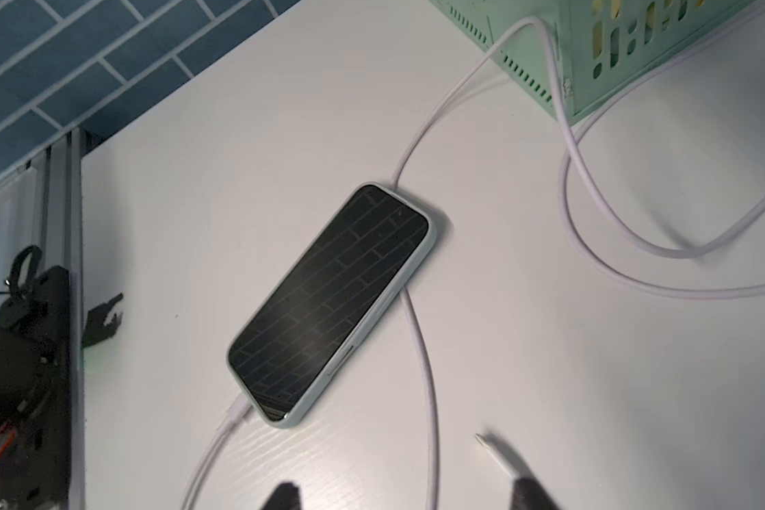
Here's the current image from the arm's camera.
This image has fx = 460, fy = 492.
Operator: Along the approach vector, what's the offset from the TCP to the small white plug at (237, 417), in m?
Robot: 0.143 m
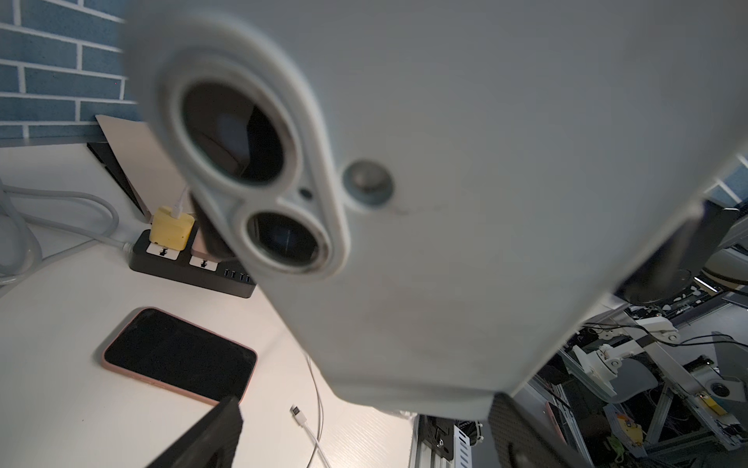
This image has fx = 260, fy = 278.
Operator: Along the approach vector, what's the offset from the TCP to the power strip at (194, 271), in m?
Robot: 0.249 m
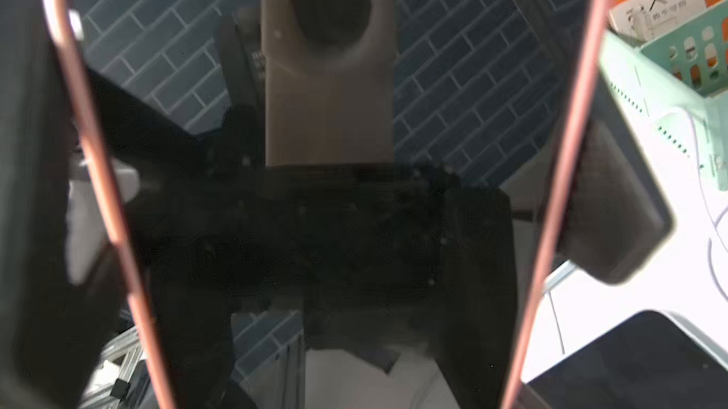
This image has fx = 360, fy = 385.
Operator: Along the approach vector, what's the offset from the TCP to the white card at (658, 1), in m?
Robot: 0.278 m
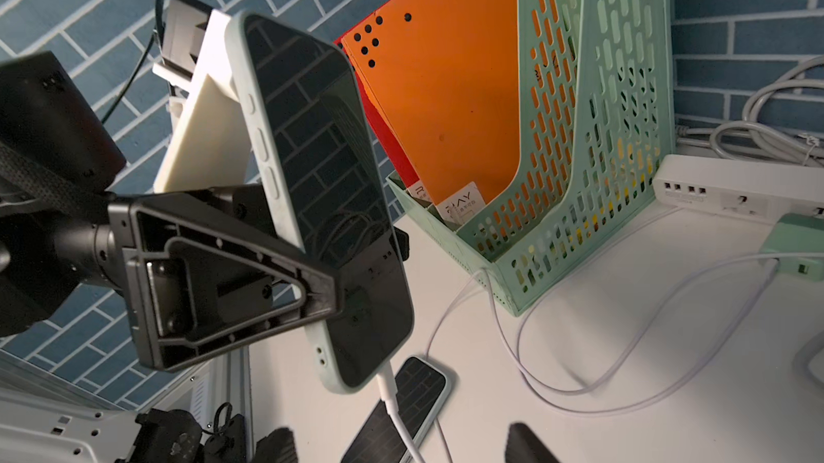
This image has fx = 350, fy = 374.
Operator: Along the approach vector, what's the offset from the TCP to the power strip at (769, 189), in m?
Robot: 0.244 m
